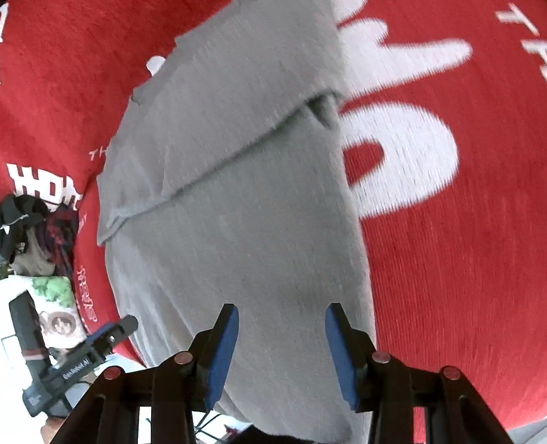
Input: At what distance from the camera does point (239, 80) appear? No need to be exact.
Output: The camera is 154 mm from point (239, 80).
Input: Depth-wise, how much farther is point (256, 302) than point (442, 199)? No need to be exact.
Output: 64 mm, approximately.
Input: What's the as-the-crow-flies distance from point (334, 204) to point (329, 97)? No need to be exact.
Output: Roughly 59 mm in a straight line.
